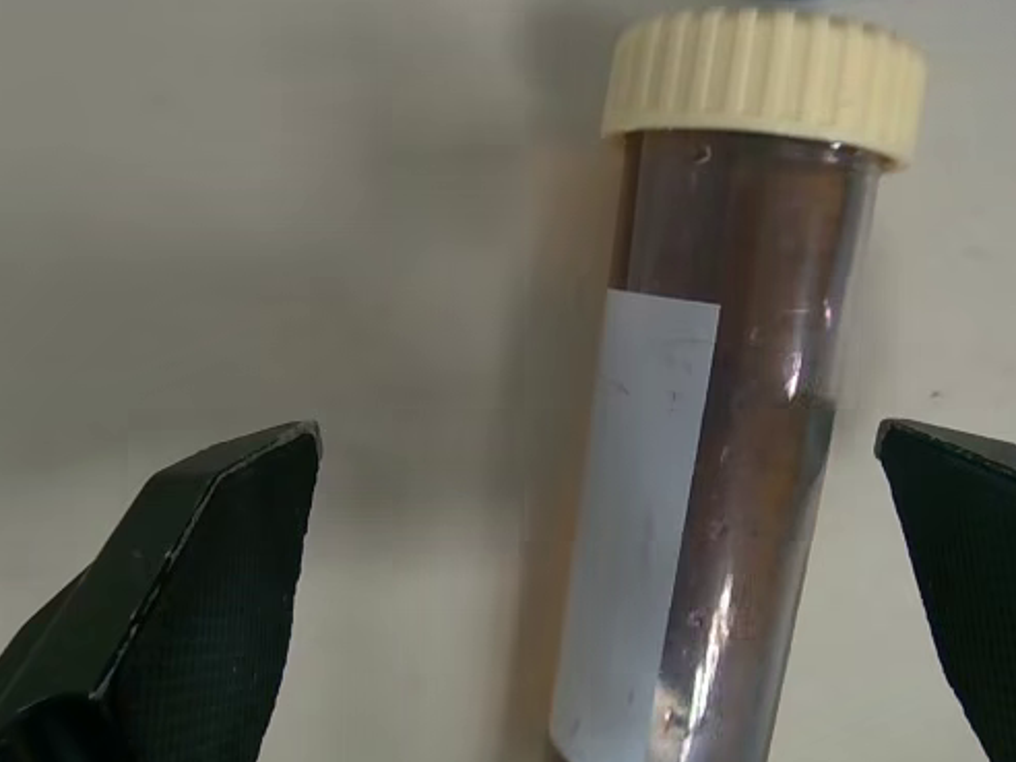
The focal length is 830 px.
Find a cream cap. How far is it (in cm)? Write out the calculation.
Position in the image: (794, 75)
Opposite edges: (613, 64), (921, 97)
Size in the image = sqrt((921 - 613)^2 + (97 - 64)^2) = 310 px
Physical size ≈ 3.5 cm
Distance from the camera = focal length * physical size / size in the image = 830 * 3.5 / 310 = 9.4 cm
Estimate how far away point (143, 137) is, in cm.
11.1
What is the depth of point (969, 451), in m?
0.083
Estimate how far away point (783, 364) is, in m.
0.092
